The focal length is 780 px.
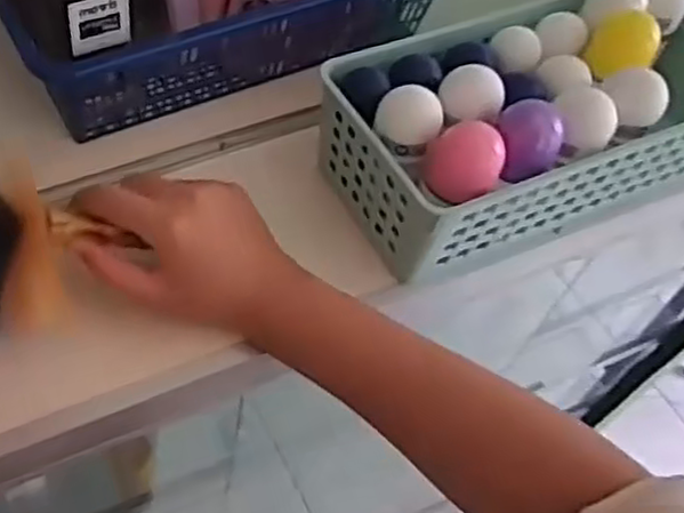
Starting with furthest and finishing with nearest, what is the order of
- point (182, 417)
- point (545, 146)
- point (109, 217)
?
point (182, 417), point (545, 146), point (109, 217)

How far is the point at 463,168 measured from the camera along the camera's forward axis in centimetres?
46.6

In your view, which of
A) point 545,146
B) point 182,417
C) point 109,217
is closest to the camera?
point 109,217

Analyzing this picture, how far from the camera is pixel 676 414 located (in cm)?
171.1

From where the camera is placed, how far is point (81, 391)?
1.477 ft

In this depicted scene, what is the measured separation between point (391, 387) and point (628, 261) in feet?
5.029

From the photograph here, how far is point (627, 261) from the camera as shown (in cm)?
187.1

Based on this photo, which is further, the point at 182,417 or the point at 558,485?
the point at 182,417

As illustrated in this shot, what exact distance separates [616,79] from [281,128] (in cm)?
21.1

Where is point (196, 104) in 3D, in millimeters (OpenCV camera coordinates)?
(-111, -115, 581)

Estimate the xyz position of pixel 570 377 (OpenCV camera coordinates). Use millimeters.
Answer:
(378, 207, 1442)

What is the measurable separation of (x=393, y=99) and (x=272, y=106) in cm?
12.4

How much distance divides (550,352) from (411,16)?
94.9cm

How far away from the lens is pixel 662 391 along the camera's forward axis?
171.3 centimetres

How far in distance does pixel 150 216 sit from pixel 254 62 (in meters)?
0.221

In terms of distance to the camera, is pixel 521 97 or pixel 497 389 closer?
pixel 497 389

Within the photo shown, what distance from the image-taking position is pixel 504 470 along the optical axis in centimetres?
44.6

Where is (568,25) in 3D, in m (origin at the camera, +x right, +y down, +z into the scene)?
(0.147, -0.156, 0.567)

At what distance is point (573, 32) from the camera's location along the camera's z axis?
56.5cm

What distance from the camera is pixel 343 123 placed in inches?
19.70

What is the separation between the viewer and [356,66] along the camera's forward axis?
50.3 centimetres

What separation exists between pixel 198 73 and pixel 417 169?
20.5cm

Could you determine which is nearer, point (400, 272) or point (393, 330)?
point (393, 330)
